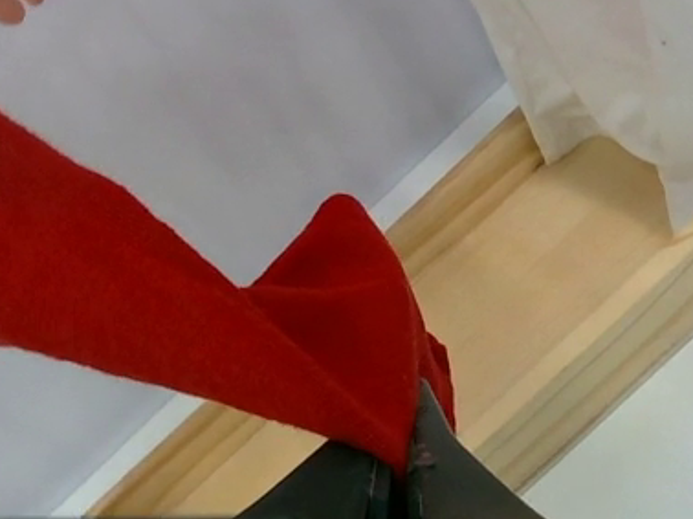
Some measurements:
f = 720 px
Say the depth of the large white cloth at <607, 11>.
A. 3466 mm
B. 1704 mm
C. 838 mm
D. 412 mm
D. 412 mm
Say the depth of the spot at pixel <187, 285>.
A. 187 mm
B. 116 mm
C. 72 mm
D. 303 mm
B. 116 mm
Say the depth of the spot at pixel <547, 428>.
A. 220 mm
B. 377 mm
B. 377 mm
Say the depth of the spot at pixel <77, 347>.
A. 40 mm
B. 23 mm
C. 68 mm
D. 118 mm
D. 118 mm
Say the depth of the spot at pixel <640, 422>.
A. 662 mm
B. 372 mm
B. 372 mm
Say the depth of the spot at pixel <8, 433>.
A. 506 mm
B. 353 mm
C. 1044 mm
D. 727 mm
D. 727 mm
